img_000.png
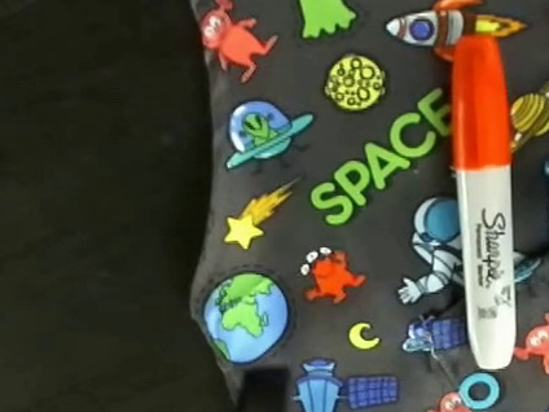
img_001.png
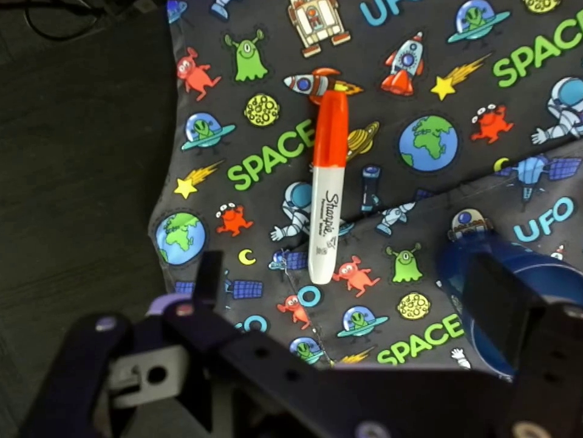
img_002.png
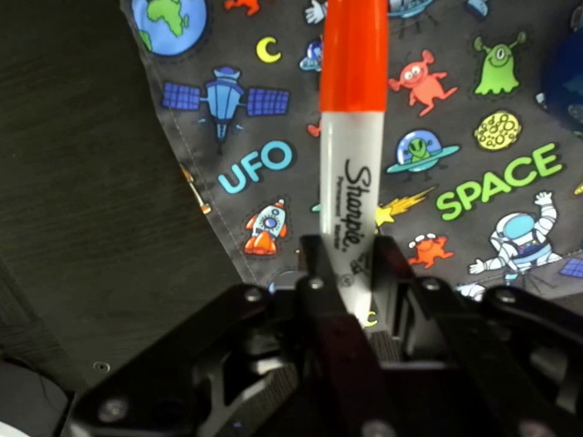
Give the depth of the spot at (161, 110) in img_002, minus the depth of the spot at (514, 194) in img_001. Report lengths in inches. -3.4 in
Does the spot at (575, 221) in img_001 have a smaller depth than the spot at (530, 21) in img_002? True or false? false
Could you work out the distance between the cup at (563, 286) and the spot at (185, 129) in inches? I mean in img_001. around 10.4 in
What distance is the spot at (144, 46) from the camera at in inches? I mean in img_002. around 8.8 in
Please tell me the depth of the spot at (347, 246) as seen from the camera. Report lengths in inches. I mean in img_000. around 15.9 in
